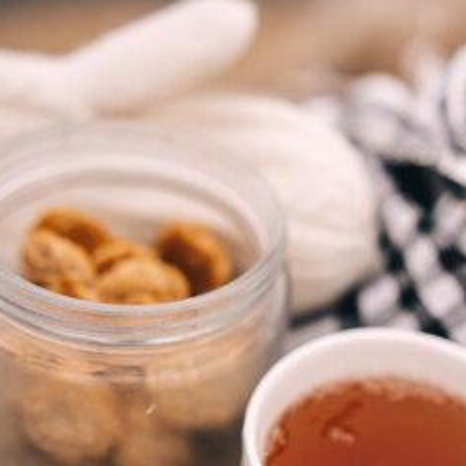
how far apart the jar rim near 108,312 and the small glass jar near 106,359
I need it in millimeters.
18 millimeters
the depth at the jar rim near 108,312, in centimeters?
53.5 centimeters
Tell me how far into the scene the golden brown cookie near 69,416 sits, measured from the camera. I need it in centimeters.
55.1 centimeters
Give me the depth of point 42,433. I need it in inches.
22.0 inches
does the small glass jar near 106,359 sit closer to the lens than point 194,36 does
Yes
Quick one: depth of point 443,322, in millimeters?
652 millimeters
